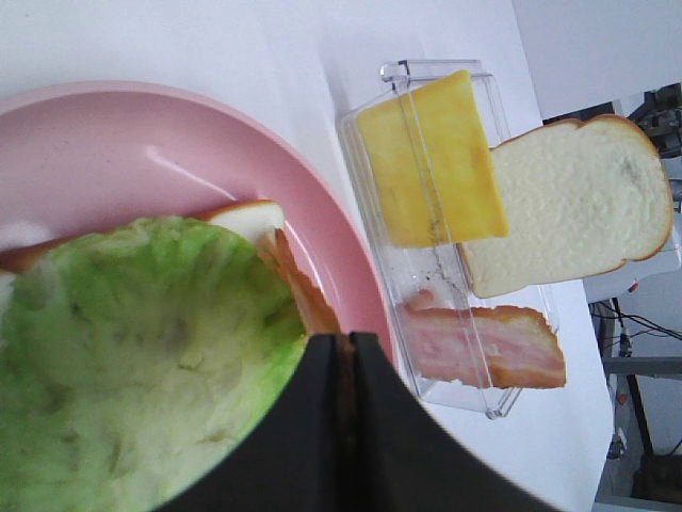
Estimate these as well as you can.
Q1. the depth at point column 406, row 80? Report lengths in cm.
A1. 26.8 centimetres.

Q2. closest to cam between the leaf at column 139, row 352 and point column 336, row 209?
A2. The leaf at column 139, row 352.

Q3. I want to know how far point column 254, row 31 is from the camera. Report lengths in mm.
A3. 257 millimetres.

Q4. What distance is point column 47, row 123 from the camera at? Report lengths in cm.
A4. 15.0 centimetres.

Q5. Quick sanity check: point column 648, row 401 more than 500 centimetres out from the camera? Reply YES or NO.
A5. NO.

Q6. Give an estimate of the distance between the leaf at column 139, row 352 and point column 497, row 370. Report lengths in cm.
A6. 19.0 centimetres.

